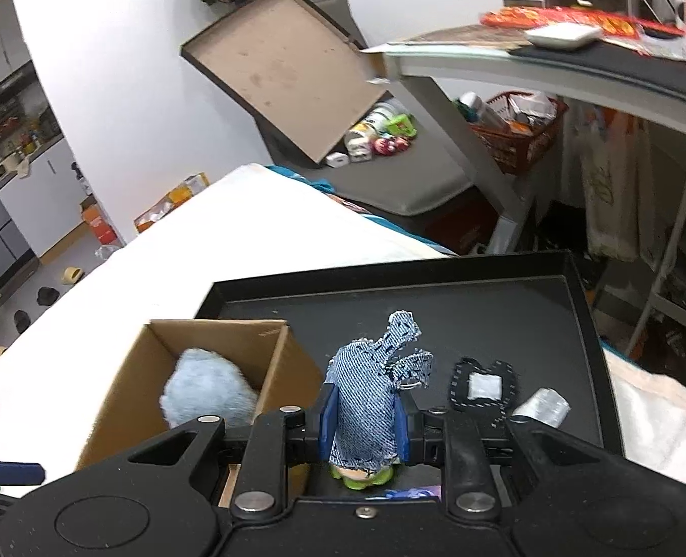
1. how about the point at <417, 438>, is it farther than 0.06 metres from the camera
yes
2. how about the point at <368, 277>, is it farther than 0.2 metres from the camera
yes
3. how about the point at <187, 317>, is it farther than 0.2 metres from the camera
yes
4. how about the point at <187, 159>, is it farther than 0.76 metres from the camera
yes
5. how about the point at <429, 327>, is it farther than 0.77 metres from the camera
no
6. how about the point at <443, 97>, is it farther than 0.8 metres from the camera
no
